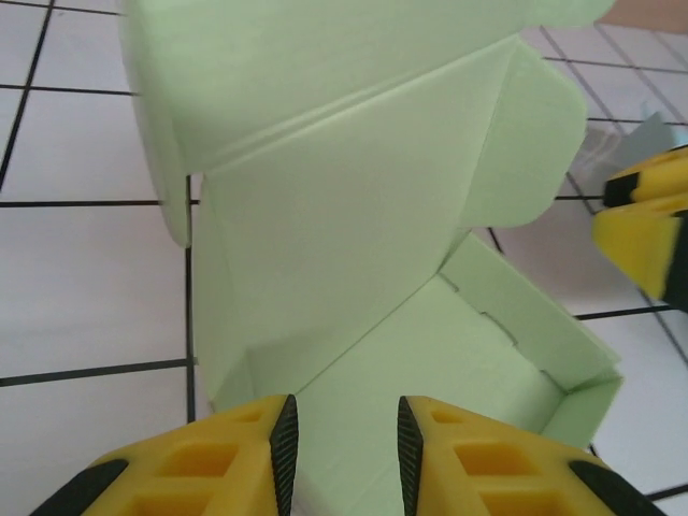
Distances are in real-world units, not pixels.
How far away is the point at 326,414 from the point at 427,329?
76 millimetres

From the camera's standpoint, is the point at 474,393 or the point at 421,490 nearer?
the point at 421,490

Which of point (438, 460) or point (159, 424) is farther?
point (159, 424)

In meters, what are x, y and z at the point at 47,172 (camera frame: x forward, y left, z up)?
(0.246, 0.172, 0.051)

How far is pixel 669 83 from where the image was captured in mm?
494

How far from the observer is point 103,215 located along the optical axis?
238 mm

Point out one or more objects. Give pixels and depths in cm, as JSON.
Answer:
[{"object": "green paper box", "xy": [355, 215], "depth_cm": 13.9}]

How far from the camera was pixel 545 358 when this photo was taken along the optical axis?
0.778 feet

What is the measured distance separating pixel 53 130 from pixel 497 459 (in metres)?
0.305

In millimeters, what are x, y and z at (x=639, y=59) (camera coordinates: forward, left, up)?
(513, -362, 245)

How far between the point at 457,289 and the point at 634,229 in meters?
0.109

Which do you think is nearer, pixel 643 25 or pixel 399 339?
pixel 399 339

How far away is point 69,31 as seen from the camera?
1.044 ft

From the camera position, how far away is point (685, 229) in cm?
15.0

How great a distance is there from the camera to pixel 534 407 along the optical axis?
228mm

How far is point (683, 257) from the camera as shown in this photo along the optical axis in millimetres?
154

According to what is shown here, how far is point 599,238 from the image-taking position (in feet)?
0.609

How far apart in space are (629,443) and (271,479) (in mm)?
241
